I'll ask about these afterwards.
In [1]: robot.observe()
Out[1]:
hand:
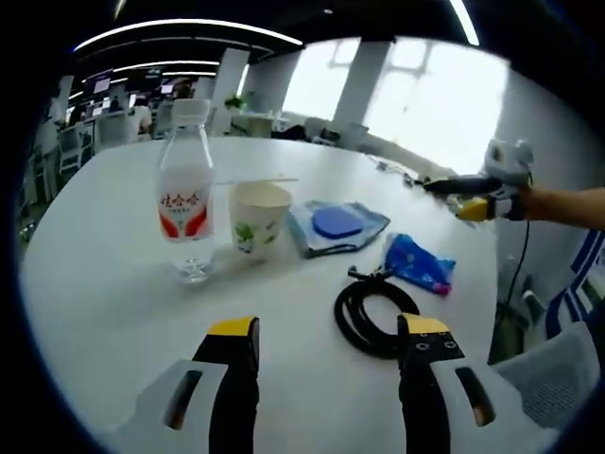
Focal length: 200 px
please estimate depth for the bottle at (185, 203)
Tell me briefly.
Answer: It's 130 millimetres away.
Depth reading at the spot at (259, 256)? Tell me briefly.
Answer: That's 232 millimetres.
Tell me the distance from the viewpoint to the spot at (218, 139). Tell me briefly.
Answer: 749 millimetres or so.
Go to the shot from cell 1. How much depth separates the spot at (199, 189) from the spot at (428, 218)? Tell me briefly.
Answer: 460 millimetres more distance.
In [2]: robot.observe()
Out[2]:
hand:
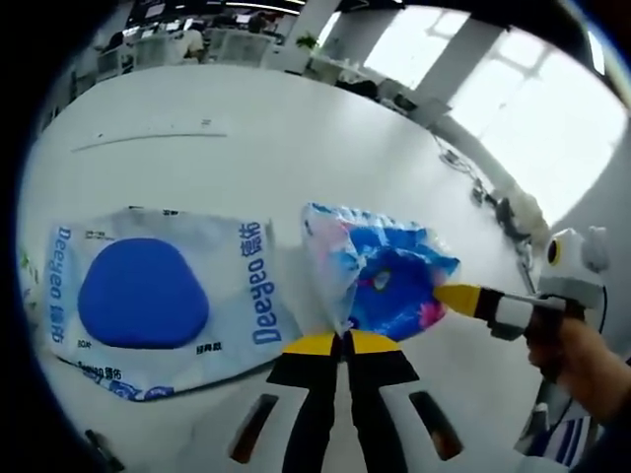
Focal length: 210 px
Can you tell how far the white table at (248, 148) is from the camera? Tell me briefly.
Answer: Around 223 millimetres.
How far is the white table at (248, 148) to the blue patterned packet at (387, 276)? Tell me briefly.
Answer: I'd say 217 millimetres.
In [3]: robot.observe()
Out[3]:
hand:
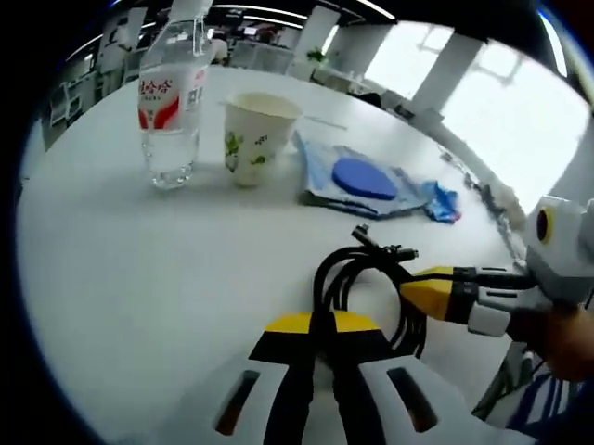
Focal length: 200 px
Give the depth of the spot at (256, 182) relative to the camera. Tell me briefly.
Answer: About 186 millimetres.
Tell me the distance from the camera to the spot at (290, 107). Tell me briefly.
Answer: It's about 163 millimetres away.
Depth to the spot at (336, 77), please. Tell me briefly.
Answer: The camera is 2581 millimetres from the spot at (336, 77).
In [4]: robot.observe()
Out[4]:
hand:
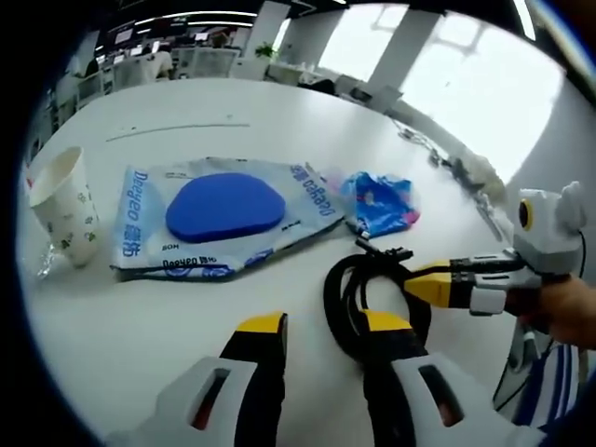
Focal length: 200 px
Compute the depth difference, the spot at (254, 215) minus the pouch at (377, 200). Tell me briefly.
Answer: Looks like -83 millimetres.
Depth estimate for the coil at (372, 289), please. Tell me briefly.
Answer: Approximately 171 millimetres.
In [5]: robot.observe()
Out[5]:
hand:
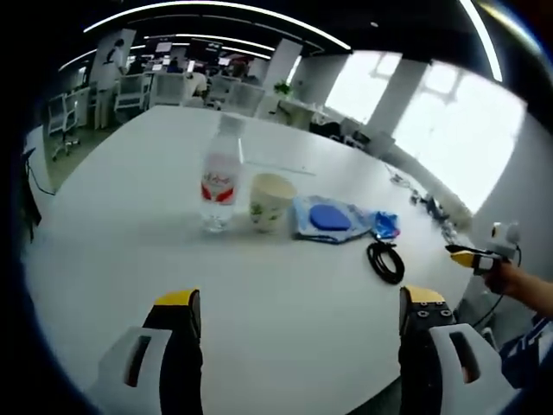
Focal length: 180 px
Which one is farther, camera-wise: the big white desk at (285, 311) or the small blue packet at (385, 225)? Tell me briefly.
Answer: The small blue packet is further.
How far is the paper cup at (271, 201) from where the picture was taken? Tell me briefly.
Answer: Estimated at 272 millimetres.
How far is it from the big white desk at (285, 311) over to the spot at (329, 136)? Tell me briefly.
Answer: Straight line: 2688 millimetres.
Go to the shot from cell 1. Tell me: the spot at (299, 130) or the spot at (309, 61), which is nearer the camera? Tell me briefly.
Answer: Pretty sure it's the spot at (299, 130).
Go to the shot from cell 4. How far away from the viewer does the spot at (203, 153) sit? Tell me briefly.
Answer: Close to 215 millimetres.
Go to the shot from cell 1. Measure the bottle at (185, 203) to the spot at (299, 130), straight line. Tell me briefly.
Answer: Just about 2680 millimetres.
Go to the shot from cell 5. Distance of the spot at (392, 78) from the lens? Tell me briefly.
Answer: Its depth is about 2248 millimetres.
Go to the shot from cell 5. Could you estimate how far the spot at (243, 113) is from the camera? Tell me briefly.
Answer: It's 1966 millimetres away.
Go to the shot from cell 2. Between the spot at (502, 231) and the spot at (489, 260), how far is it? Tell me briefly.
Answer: Around 313 millimetres, point to point.
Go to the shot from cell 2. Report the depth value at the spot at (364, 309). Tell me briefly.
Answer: Approximately 130 millimetres.
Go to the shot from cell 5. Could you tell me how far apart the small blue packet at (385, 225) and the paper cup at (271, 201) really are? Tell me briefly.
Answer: approx 376 millimetres
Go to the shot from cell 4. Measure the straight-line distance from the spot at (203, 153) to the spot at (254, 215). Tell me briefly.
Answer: It comes to 141 millimetres.
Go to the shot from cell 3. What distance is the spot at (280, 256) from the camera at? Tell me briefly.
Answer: It's about 154 millimetres away.
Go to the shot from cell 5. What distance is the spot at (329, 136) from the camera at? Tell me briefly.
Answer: About 2522 millimetres.
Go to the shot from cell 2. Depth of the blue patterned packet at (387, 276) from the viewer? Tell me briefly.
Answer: 141 millimetres, roughly.
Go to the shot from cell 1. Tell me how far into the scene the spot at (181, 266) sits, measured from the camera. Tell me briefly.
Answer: It's roughly 163 millimetres from the lens.
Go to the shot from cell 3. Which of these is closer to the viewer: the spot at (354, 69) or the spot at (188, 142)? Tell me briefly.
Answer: The spot at (188, 142), I think.
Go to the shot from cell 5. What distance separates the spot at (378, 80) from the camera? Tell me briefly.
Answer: Depth: 2565 millimetres.
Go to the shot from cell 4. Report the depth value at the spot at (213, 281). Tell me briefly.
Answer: Depth: 126 millimetres.
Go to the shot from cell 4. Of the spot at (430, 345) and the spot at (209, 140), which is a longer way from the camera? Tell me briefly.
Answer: Probably the spot at (209, 140).
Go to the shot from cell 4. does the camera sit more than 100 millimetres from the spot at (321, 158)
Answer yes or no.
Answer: Yes
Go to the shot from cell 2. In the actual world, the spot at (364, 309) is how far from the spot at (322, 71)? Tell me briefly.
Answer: About 3466 millimetres, straight-line.
